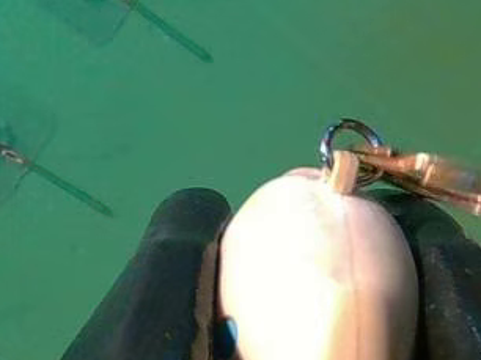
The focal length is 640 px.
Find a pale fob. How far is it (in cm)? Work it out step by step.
Pixel: (318, 285)
Edges: (231, 355), (411, 355)
Apparent span = 411 − 231 = 180 px
Real span ≈ 1.9 cm
Distance from the camera = focal length × real span / apparent span = 640 × 1.9 / 180 = 6.8 cm
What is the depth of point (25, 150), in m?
0.31
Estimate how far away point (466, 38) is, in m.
0.38
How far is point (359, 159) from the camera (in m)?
0.08
